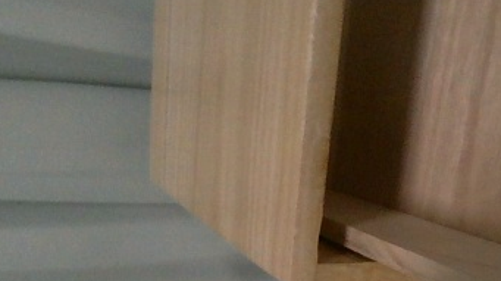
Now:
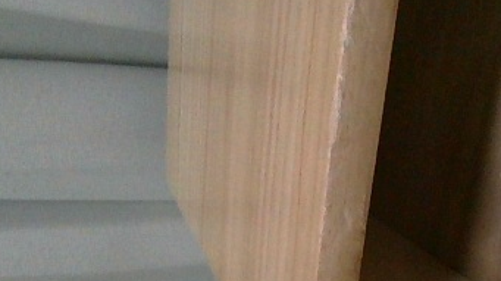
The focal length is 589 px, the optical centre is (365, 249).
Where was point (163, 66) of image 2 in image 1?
[145, 86]
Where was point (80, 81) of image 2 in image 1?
[71, 98]
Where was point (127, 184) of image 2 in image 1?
[110, 187]
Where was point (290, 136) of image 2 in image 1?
[276, 87]
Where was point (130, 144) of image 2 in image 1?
[114, 152]
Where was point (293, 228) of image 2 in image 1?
[280, 147]
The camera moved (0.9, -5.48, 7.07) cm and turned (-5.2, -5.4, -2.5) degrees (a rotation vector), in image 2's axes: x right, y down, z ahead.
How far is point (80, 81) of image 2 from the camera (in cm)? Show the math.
Same point in image 1: (71, 98)
Lens distortion: small
Corrected for the turn = (71, 98) rotated by (5.2, 5.4, 2.5) degrees = (138, 36)
Disparity in x = 138 − 80 = 58 px
Pixels from centre = 138 − 365 = -227 px
Depth = (focal length × move right − pixels from centre × move ahead) / disparity = (589 × 0.9 − (-227) × 7.07) / 58 = (530.1 − (-1604.89)) / 58 = 2134.99 / 58 = 36.8 cm
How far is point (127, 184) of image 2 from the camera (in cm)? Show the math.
Same point in image 1: (110, 187)
Lens distortion: small
Corrected for the turn = (110, 187) rotated by (5.2, 5.4, 2.5) degrees = (174, 126)
Disparity in y = 126 − 184 = -58 px
Pixels from centre = 126 − 249 = -123 px
Depth = (focal length × move down − pixels from centre × move ahead) / disparity = (589 × (-5.48) − (-123) × 7.07) / (-58) = (-3227.72 − (-869.61)) / (-58) = -2358.11 / (-58) = 40.7 cm
